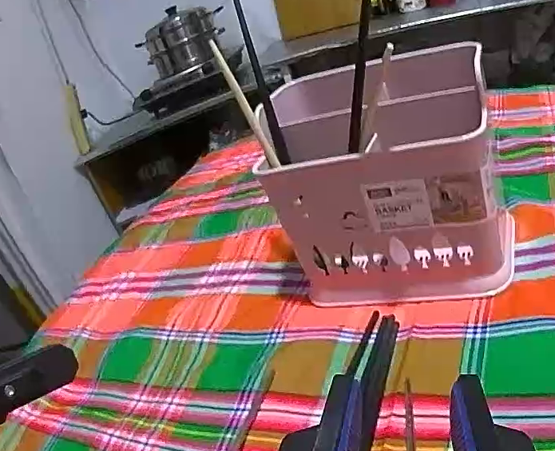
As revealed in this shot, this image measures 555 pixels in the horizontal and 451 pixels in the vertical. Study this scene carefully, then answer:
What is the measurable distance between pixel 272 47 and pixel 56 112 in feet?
2.570

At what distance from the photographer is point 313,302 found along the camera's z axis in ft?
1.171

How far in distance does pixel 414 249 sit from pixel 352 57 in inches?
57.53

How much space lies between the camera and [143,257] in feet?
1.785

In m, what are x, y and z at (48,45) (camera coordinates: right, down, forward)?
(-0.816, -0.612, 1.481)

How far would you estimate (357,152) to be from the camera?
0.915 feet

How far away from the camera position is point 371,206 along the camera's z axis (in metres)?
0.291

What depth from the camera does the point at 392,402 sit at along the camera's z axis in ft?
0.820

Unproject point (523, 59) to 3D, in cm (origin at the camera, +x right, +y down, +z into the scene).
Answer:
(82.9, -60.8, 150.8)

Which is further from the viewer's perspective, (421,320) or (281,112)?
(281,112)

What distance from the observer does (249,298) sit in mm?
392

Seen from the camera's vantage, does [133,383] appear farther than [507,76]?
No

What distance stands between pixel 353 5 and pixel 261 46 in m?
0.385

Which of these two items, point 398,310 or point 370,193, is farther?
point 398,310

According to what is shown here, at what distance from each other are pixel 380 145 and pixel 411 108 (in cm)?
3.4

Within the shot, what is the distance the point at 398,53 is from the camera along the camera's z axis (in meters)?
1.619

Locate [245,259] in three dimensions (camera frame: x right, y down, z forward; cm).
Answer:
(-2.9, 3.0, 44.4)

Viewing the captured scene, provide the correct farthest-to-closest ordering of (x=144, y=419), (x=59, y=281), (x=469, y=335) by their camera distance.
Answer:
(x=59, y=281)
(x=144, y=419)
(x=469, y=335)

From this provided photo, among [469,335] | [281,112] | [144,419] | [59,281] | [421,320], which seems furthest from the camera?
[59,281]

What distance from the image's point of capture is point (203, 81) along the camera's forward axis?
1451 millimetres

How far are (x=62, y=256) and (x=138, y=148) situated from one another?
467 mm

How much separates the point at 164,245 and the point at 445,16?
110.7 cm

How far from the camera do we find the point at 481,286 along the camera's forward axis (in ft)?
0.956
